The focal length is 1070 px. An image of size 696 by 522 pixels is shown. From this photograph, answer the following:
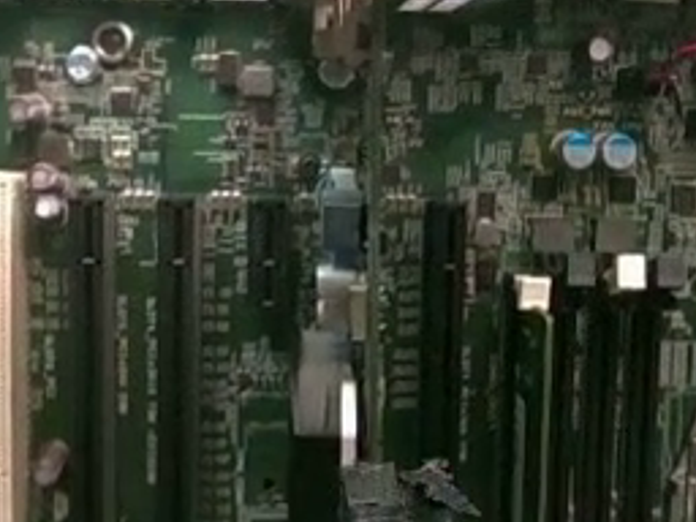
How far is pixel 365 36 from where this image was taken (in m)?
0.241

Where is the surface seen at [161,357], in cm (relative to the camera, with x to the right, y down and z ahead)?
(-4.4, 2.2, 25.5)

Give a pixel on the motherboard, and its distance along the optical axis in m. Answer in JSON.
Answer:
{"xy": [569, 213], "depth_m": 0.254}

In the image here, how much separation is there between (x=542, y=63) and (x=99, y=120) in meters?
0.104

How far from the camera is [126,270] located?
0.252 metres

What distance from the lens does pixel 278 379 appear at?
0.258 meters

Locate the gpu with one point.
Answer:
(330, 376)

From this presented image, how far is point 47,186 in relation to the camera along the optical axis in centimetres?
23.8

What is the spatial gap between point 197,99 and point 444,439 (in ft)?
0.325

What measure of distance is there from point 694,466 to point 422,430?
63 mm

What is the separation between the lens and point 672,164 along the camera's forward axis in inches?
9.96

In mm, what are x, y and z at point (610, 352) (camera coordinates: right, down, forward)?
(62, 21, 254)

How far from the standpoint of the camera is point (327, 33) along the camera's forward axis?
8.75 inches

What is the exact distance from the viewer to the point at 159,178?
25.0cm

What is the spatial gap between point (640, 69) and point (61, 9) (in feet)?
0.441

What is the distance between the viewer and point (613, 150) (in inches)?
9.61
